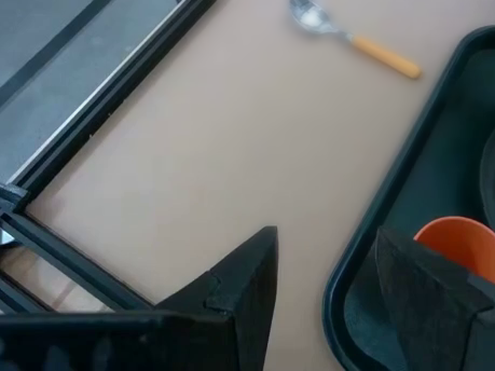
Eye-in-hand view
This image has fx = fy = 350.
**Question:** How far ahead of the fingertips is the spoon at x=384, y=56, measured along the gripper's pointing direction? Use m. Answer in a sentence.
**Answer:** That'd be 0.360m.

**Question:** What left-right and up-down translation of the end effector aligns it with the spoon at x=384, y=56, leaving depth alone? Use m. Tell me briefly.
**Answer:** 0.097m to the right and 0.053m up in the tool frame.

